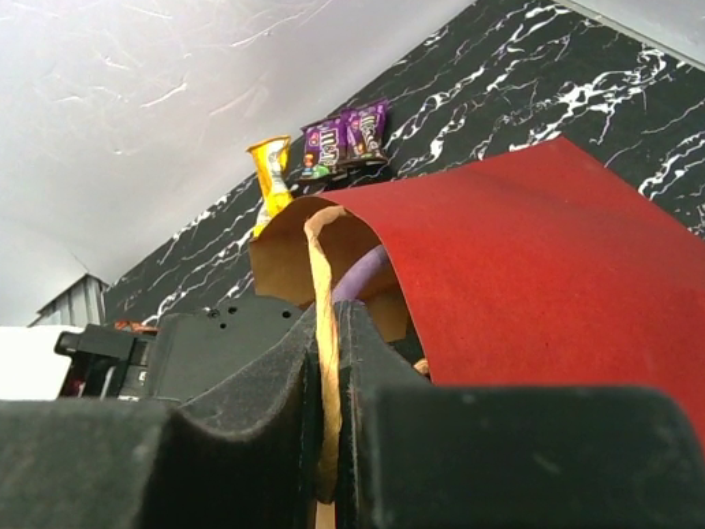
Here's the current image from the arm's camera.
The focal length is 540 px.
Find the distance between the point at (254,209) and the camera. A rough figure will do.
69cm
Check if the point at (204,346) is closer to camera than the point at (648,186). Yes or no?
Yes
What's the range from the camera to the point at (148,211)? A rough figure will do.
74cm
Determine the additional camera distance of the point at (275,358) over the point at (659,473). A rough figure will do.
7cm
